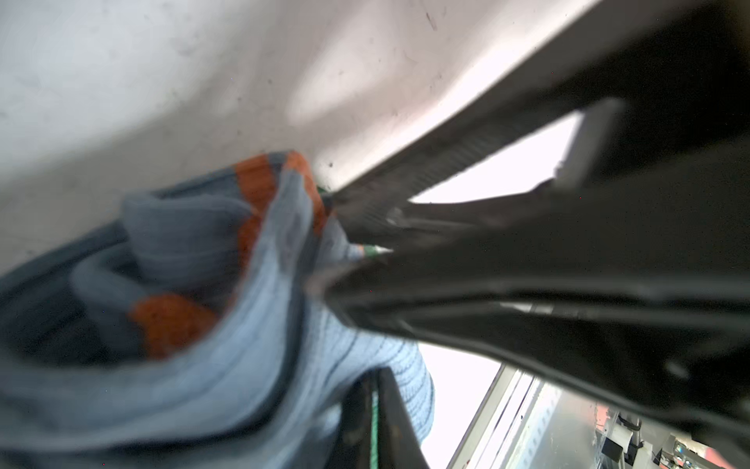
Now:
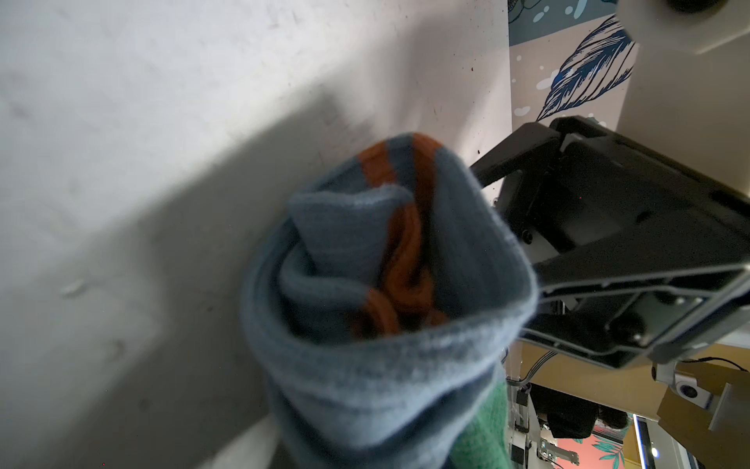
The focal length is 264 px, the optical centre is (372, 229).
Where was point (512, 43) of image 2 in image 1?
out of view
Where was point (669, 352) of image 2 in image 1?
moved
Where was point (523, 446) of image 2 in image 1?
on the gripper
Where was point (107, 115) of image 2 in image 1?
out of view
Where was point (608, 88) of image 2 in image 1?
out of view
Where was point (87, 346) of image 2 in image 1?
out of view
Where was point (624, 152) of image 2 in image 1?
moved
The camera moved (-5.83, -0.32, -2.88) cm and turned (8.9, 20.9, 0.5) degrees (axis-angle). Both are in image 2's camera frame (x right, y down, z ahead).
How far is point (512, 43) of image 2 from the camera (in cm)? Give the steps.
Same point in image 1: out of view, so can't triangulate
Depth ≈ 47.9 cm
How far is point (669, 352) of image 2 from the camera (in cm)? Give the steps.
Same point in image 1: it moved, so can't triangulate
Depth ≈ 10.7 cm
